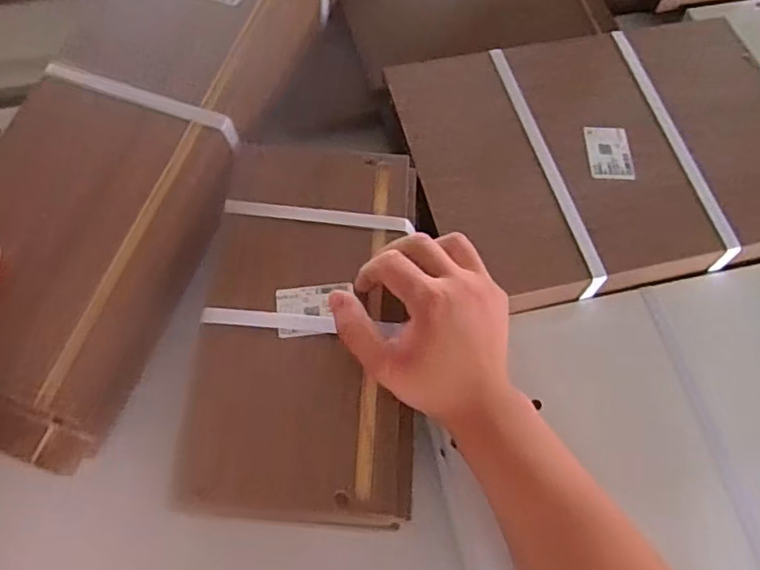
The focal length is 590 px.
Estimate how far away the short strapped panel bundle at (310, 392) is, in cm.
45.5
